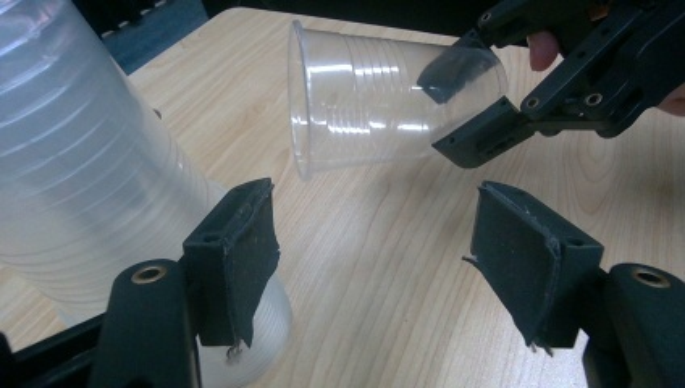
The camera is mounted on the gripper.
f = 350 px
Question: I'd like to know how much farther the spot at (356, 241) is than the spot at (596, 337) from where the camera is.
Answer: Approx. 166 mm

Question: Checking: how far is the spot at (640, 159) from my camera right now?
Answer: Approx. 253 mm

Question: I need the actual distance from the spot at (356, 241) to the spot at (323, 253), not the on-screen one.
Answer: Approx. 23 mm

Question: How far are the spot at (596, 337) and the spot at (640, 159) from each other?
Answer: Approx. 256 mm

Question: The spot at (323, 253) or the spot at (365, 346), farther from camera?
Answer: The spot at (323, 253)

